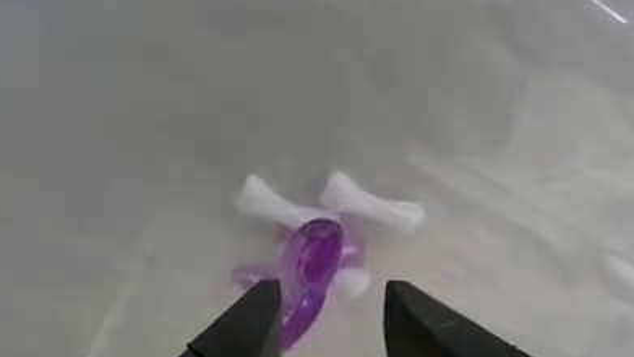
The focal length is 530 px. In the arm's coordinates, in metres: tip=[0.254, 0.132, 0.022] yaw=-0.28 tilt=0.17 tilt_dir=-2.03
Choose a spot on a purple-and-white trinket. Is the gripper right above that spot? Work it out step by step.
Purple-and-white trinket: at (315, 249)
Spot straight below the gripper: (342, 247)
Offset right in the picture: about -0.006 m
Offset up in the picture: about 0.000 m
Picture right, in the arm's axes = (cos(yaw), sin(yaw)) = (cos(-0.28), sin(-0.28)) = (0.961, -0.276)
Picture up, in the arm's axes = (-sin(yaw), cos(yaw)) = (0.276, 0.961)
Move = offset right * picture right + offset up * picture up = -0.006 * (0.961, -0.276) + 0.000 * (0.276, 0.961) = (-0.006, 0.002) m
Goal = tip + move = (0.254, 0.132) + (-0.006, 0.002) = (0.248, 0.134) m
Length of the move = sqrt((-0.006)^2 + 0.002^2) = 0.006 m
Lined up (within 0.02 m)? 0.006 < 0.02, so yes
